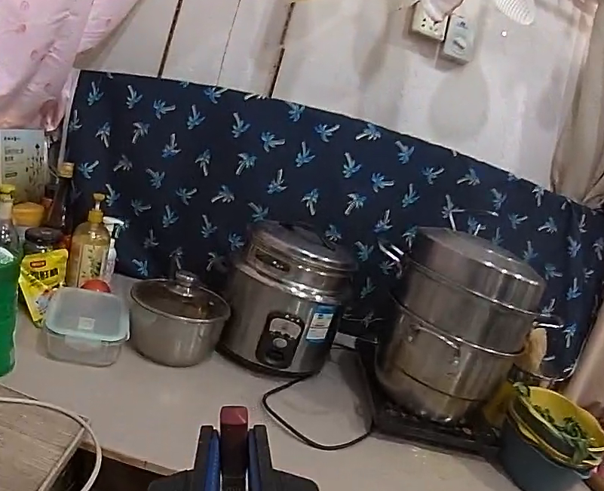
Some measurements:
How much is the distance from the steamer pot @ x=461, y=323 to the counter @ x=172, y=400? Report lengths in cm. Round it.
50 centimetres
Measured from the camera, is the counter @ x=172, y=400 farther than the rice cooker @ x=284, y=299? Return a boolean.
false
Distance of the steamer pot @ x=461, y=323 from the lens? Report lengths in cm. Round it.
75 centimetres
